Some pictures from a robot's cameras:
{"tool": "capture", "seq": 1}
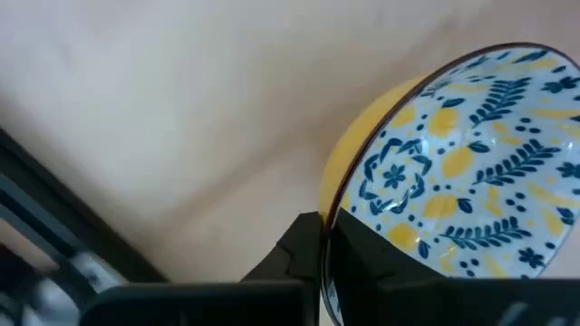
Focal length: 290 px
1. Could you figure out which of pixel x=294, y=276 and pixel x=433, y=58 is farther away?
pixel x=433, y=58
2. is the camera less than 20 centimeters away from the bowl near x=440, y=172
yes
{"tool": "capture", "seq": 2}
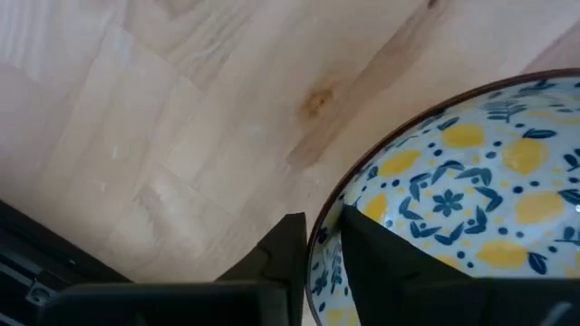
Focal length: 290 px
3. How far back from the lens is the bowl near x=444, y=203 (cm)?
about 12.6 centimeters
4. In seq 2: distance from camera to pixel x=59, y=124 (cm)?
about 14.1 centimeters
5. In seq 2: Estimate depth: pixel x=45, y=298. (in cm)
about 15.4 centimeters
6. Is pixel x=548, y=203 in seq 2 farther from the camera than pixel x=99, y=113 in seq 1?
no
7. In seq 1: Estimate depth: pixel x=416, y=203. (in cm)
about 15.4 centimeters
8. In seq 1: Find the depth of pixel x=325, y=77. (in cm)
about 14.6 centimeters
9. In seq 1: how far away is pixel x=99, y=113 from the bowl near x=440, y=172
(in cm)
about 17.8 centimeters
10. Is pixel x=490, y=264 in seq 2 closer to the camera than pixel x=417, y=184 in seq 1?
yes
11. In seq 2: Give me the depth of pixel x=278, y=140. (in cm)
about 13.2 centimeters
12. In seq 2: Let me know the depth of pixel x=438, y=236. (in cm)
about 12.9 centimeters
